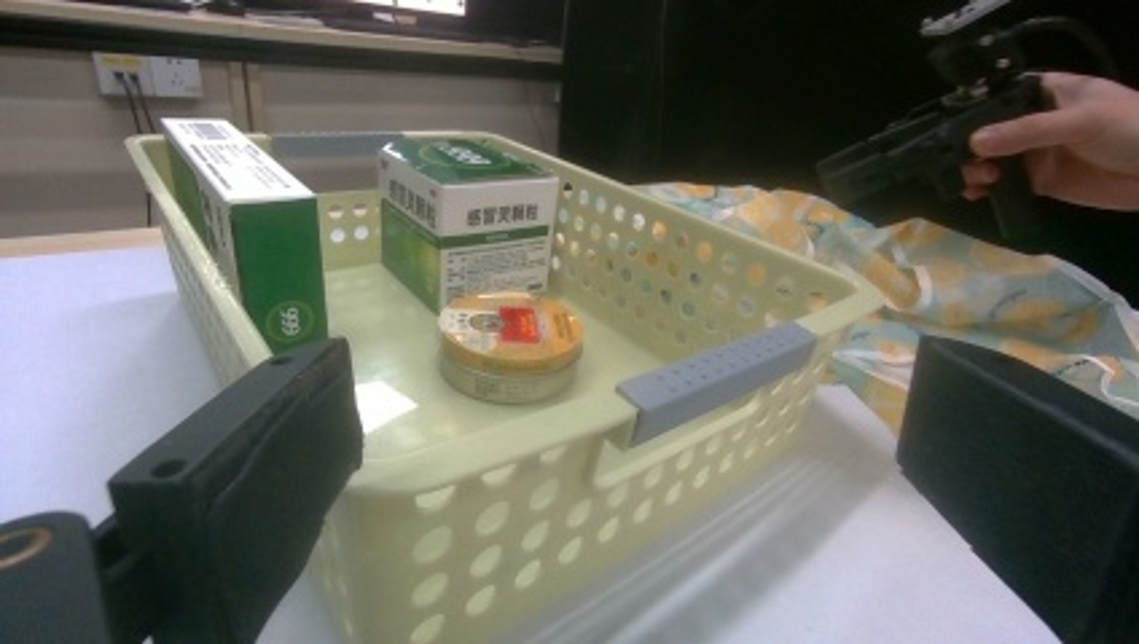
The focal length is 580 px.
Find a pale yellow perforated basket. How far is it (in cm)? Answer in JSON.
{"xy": [699, 307], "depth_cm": 28.7}
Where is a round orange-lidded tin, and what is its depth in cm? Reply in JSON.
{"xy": [514, 347], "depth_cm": 26.3}
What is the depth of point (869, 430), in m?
0.29
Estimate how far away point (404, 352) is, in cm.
29.3
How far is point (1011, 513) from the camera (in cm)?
7.1
